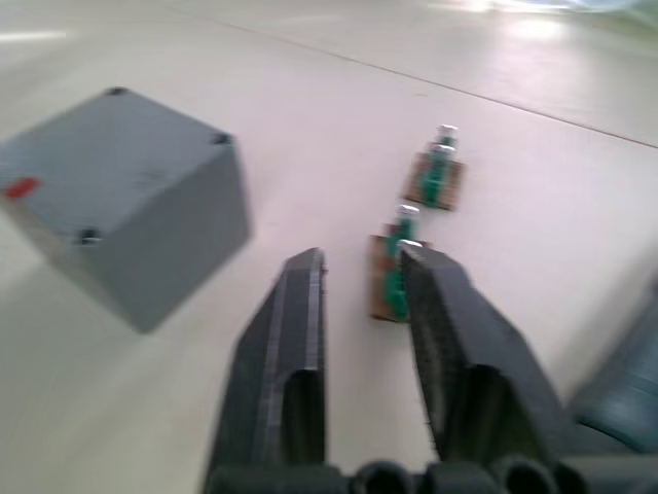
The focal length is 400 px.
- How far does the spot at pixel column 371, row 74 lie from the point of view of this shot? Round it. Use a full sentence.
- The distance from the camera to the spot at pixel column 371, row 74 comes out to 29 cm.
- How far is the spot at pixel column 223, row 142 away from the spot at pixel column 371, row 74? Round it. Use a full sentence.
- The distance from the spot at pixel column 223, row 142 to the spot at pixel column 371, row 74 is 17 cm.
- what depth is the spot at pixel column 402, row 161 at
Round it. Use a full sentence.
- Seen from the camera, the spot at pixel column 402, row 161 lies at a depth of 22 cm.
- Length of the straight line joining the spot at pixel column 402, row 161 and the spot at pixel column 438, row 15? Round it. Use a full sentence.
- Measured point to point, the spot at pixel column 402, row 161 and the spot at pixel column 438, row 15 are 22 cm apart.
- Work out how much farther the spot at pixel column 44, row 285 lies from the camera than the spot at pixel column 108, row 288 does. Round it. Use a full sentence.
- The spot at pixel column 44, row 285 is more remote from the camera than the spot at pixel column 108, row 288 by 4 cm.
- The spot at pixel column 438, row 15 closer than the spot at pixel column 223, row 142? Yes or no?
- no
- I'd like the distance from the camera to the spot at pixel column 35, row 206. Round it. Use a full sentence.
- Along the camera's viewing axis, the spot at pixel column 35, row 206 is 13 cm out.
